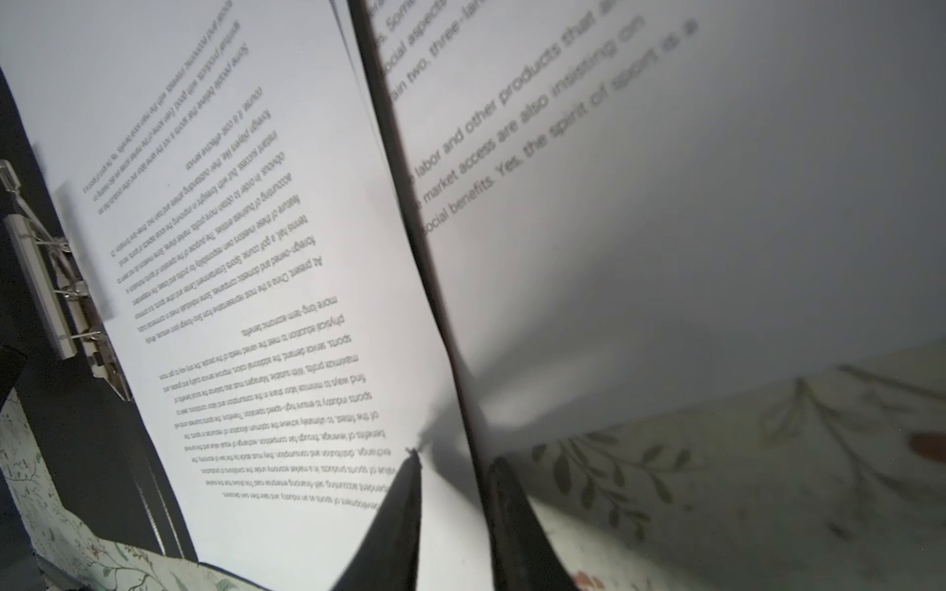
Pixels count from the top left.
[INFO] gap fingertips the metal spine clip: 22.8 cm
